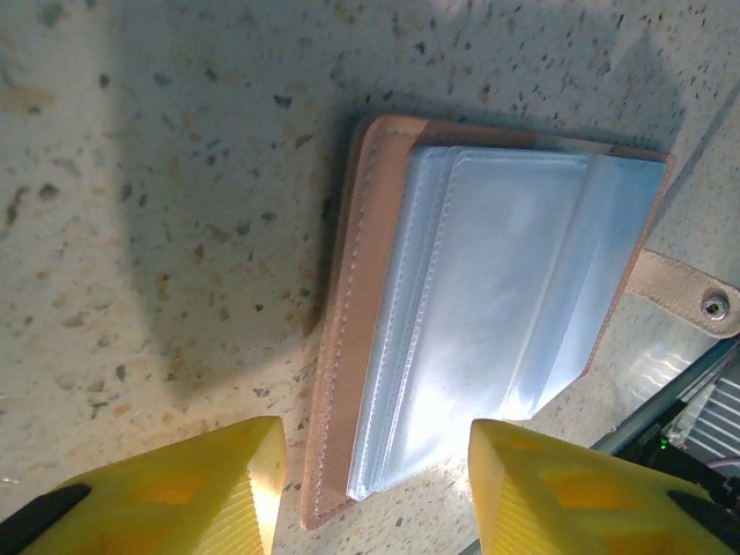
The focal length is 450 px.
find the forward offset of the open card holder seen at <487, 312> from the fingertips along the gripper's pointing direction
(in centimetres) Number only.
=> 3.5
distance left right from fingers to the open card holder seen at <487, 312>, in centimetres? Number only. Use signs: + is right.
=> +2.9
